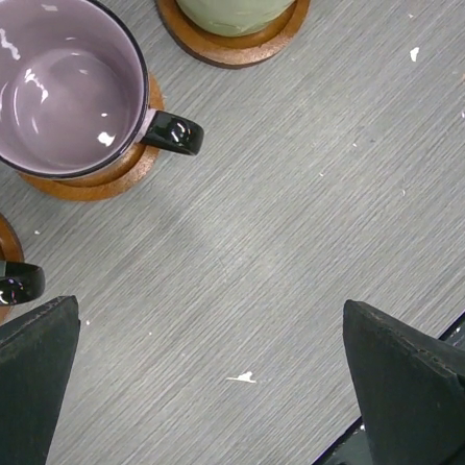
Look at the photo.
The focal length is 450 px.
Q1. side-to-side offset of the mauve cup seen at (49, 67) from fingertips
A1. left by 10.0 cm

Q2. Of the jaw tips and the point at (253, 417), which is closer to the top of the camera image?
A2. the jaw tips

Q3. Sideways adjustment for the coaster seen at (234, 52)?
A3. right by 1.5 cm

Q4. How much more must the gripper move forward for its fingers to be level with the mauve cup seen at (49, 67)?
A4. about 18.3 cm

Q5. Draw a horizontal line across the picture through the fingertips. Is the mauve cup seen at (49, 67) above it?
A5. yes

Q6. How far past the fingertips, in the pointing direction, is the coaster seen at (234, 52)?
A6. about 21.8 cm

